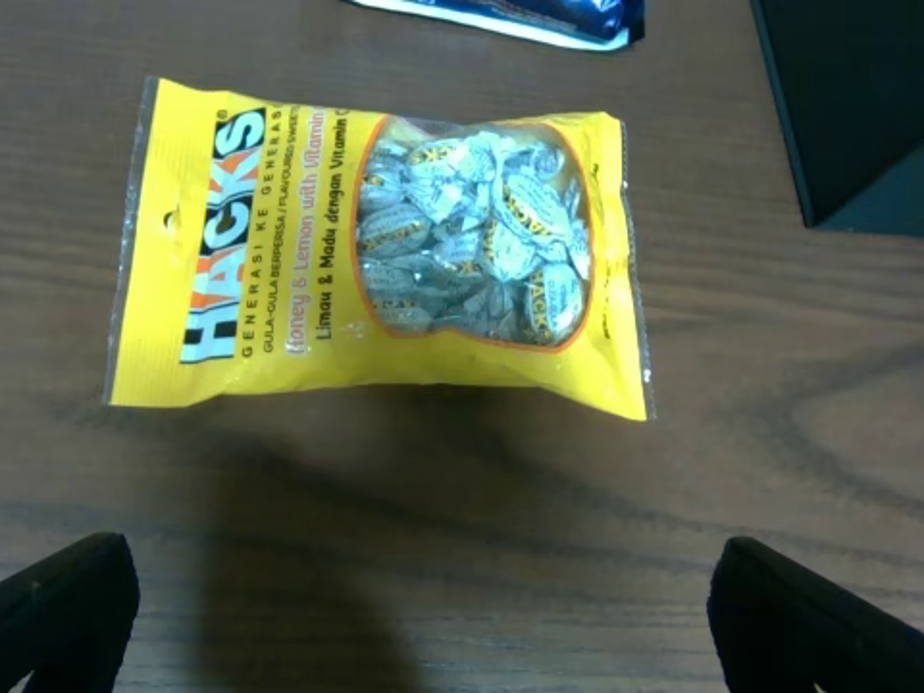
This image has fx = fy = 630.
**In this picture, the bag located at (364, 249) is left of the gripper or right?**
Left.

**Is the blue Oreo pack inside 15 in of the manipulator's finger tips? Yes or no?**
Yes.

**Gripper-frame vertical error to the bag located at (364, 249)?**
Up by 0.6 in.

**How far ahead along the tool axis is the bag located at (364, 249) from the TCP?**
4.3 in.

